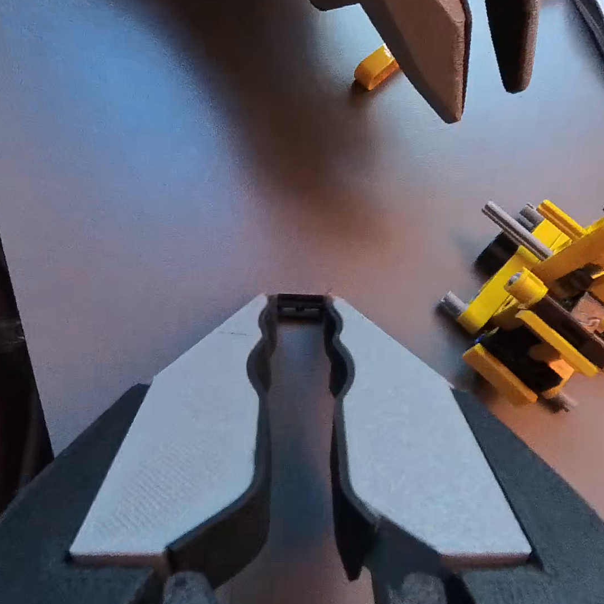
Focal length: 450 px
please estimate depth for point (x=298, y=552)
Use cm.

Its depth is about 13.2 cm.

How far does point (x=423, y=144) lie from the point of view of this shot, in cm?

The depth is 18.1 cm.

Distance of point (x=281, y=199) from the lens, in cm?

It's about 16.8 cm away.

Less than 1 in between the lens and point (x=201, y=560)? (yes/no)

No

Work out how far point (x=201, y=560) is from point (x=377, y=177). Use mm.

My estimate is 146 mm.

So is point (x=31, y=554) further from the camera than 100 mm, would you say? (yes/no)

No

